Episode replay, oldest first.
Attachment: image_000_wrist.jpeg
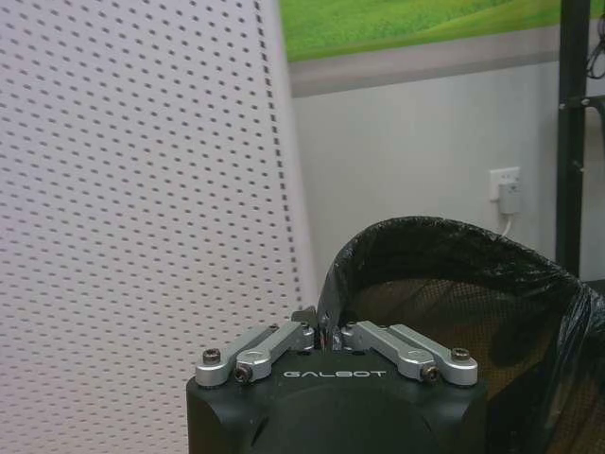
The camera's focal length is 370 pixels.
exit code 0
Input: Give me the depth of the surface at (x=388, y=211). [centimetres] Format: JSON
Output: {"value_cm": 102.8}
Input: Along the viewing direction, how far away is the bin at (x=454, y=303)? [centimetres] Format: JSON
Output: {"value_cm": 28.9}
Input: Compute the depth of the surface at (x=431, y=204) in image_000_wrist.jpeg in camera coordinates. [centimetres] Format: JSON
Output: {"value_cm": 103.4}
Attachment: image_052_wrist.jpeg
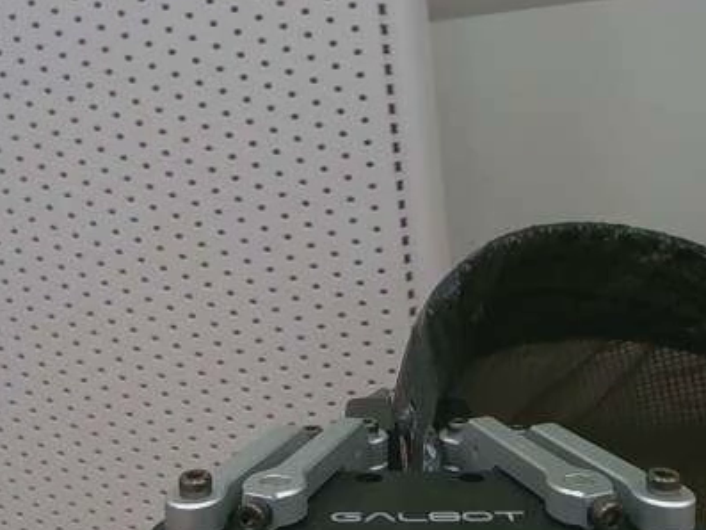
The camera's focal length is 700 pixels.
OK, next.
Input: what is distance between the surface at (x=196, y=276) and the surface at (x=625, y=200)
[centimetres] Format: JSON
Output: {"value_cm": 70.7}
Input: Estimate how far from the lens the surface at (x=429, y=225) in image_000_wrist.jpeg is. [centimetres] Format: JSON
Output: {"value_cm": 27.4}
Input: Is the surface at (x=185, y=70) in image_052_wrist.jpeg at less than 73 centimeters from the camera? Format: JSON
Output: {"value": true}
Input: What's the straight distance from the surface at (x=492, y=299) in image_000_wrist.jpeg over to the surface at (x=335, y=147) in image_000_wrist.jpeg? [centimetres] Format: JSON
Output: {"value_cm": 76.3}
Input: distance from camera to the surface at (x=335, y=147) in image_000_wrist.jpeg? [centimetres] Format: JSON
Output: {"value_cm": 98.9}
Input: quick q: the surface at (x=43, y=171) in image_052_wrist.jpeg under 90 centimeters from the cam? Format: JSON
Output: {"value": true}
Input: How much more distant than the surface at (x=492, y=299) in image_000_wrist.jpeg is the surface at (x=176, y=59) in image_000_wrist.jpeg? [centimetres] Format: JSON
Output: {"value_cm": 14.3}
